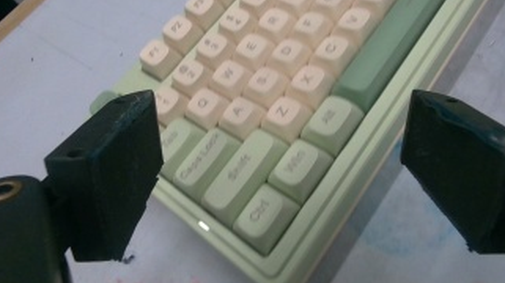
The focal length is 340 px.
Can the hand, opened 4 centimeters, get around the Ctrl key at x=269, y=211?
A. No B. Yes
B
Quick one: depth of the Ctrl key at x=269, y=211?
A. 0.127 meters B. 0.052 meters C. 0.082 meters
A
